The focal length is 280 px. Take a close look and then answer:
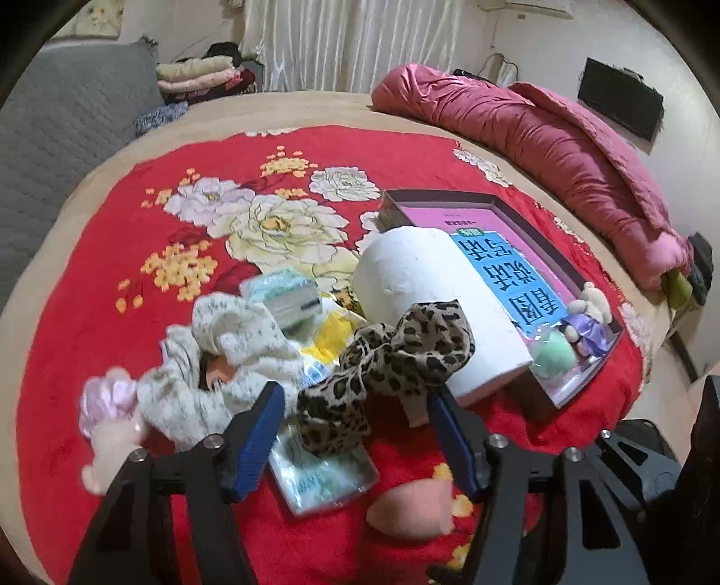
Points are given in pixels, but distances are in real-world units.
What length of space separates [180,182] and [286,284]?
38.6 cm

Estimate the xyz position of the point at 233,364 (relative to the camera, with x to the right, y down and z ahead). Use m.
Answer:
(-0.071, 0.028, 0.145)

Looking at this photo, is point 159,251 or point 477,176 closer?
point 159,251

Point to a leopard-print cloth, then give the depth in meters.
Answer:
(388, 360), 0.110 meters

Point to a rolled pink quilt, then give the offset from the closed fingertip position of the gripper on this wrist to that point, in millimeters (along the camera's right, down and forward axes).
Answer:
(540, 149), offset (560, -542, 463)

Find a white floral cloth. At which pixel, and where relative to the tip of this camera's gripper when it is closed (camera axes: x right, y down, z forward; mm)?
(224, 350), offset (-77, -14, 17)

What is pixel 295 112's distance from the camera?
2.520 ft

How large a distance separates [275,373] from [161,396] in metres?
0.07

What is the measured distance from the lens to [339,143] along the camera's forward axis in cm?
51.4

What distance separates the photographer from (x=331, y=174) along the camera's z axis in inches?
16.66

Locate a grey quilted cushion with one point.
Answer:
(67,134)

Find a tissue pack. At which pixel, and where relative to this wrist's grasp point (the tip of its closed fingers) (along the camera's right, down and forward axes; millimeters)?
(324, 473), offset (-18, 55, 7)

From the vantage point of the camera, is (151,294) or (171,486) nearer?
(171,486)

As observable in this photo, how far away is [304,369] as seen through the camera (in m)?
0.16

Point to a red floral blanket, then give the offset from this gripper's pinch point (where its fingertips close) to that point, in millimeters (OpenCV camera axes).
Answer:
(270,156), offset (-166, -337, 318)

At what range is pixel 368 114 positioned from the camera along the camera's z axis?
85.6 cm

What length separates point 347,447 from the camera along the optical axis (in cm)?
14.6

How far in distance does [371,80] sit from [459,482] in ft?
10.23

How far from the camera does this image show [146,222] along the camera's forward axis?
29.6 centimetres

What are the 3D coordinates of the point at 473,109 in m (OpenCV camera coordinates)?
(0.427, -0.760, 0.744)

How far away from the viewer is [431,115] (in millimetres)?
848

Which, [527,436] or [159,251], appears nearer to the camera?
[527,436]

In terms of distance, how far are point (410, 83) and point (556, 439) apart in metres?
1.21
